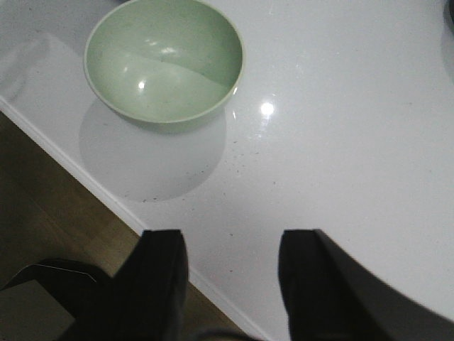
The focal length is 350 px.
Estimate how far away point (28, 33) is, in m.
0.367
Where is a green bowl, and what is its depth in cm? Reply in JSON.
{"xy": [163, 60], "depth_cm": 34.5}
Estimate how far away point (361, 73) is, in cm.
37.3
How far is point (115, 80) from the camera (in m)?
0.319
